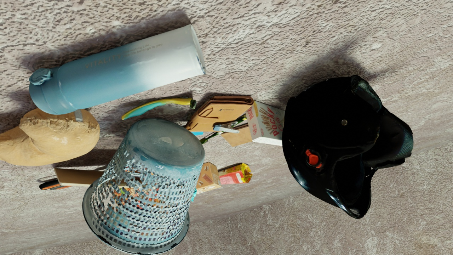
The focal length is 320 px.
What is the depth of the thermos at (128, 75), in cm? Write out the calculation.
Edges: (30, 97), (200, 47)
Actual size across the line of sight ≈ 22.6 cm
Size in the image = √((200 − 30)² + (97 − 47)²) = 177 px
Depth = focal length × actual size / size in the image = 320 × 22.6 / 177 = 40.9 cm
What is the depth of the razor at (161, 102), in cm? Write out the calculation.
Edges: (123, 115), (196, 103)
Actual size across the line of sight ≈ 13.2 cm
Size in the image = √((196 − 123)² + (115 − 103)²) = 74 px
Depth = focal length × actual size / size in the image = 320 × 13.2 / 74 = 57.1 cm
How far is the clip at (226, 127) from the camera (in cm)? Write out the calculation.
Edges: (213, 127), (237, 123)
Actual size across the line of sight ≈ 5.1 cm
Size in the image = √((237 − 213)² + (127 − 123)²) = 24 px
Depth = focal length × actual size / size in the image = 320 × 5.1 / 24 = 68.0 cm
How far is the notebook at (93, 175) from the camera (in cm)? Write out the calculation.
Edges: (57, 178), (126, 182)
Actual size across the line of sight ≈ 16.7 cm
Size in the image = √((126 − 57)² + (182 − 178)²) = 69 px
Depth = focal length × actual size / size in the image = 320 × 16.7 / 69 = 77.4 cm
